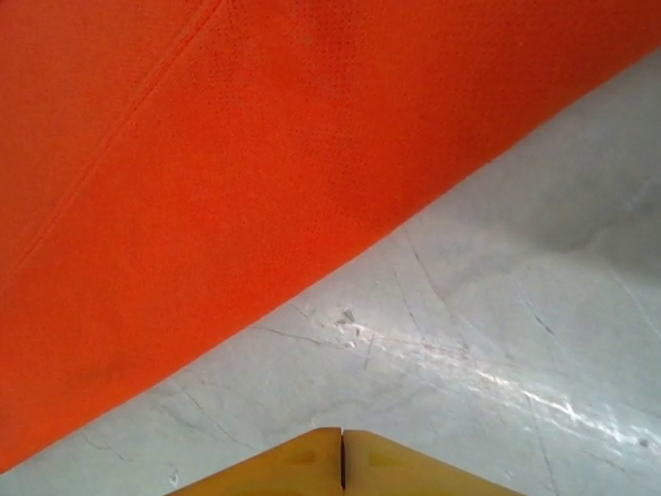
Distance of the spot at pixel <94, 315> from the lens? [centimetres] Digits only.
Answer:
22.4
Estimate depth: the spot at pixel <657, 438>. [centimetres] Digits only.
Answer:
11.5
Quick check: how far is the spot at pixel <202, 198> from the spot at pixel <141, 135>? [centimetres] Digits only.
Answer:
3.3
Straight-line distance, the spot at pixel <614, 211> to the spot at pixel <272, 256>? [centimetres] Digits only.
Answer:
9.2
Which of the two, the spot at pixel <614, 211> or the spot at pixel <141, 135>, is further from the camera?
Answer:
spot at pixel <141, 135>
